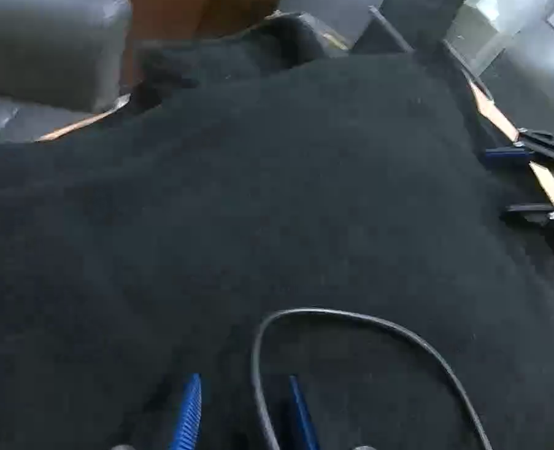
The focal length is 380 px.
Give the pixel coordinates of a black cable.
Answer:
[384,322]

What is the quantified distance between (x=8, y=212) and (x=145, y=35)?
116.1cm

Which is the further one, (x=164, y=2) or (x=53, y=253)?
(x=164, y=2)

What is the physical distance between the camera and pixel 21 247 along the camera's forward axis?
13.1 centimetres

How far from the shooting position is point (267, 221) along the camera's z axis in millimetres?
182

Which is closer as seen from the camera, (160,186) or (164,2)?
(160,186)

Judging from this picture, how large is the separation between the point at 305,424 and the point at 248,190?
0.409 ft

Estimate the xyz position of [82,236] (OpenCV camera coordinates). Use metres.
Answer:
(-0.080, 0.002, 0.144)

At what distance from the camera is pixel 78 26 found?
52.9cm

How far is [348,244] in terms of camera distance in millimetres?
192

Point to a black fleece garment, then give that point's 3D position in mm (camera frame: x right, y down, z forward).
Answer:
(199, 226), at (-34, 0, 167)

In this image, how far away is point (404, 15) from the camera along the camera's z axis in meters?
1.214

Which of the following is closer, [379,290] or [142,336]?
[142,336]

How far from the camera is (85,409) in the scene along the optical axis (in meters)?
0.106

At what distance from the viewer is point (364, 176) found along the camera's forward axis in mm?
228

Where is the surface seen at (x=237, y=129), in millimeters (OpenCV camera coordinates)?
(-22, -55, 212)

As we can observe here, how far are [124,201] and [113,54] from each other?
53.5 cm

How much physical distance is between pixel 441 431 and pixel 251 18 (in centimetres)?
169.5

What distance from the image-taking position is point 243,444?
0.114m
